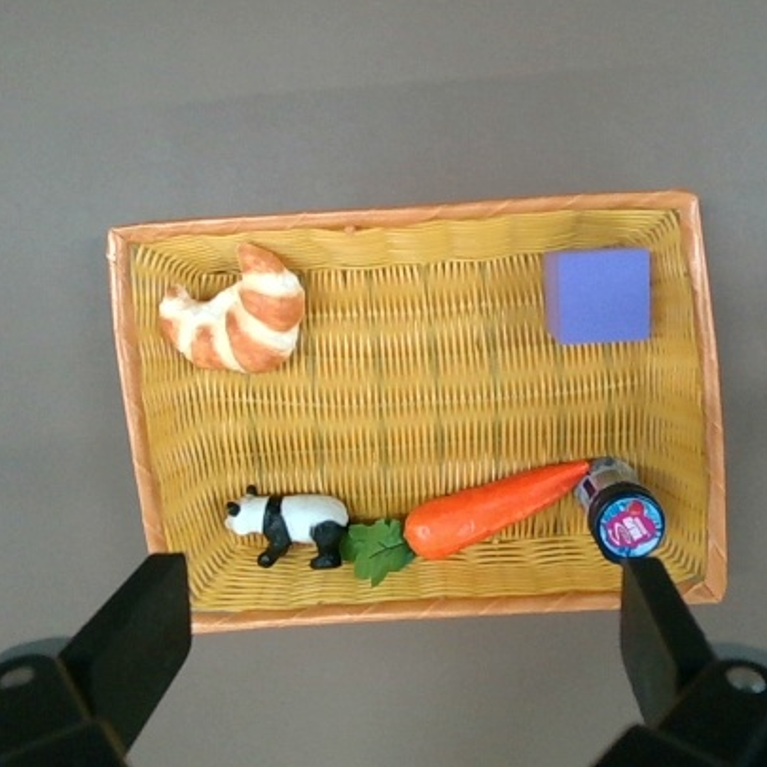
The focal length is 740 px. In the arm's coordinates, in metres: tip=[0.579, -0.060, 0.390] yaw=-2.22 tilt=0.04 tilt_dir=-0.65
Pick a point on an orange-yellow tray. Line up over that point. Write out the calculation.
Orange-yellow tray: at (701, 410)
Spot straight below the gripper: (438, 380)
Error right in the picture ≈ 0.178 m
Error up in the picture ≈ -0.017 m
Picture right, in the arm's axes = (cos(yaw), sin(yaw)) = (cos(-2.22), sin(-2.22)) = (-0.605, -0.797)
Picture up, in the arm's axes = (-sin(yaw), cos(yaw)) = (0.797, -0.605)
Move = error right × picture right + error up × picture up = 0.178 × (-0.605, -0.797) + (-0.017) × (0.797, -0.605) = (-0.121, -0.132) m
Goal = tip + move = (0.579, -0.060) + (-0.121, -0.132) = (0.458, -0.192) m
Length of the move = √((-0.121)² + (-0.132)²) = 0.179 m
Lined up before the move (within 0.02 m)? 0.179 ≥ 0.02, so no
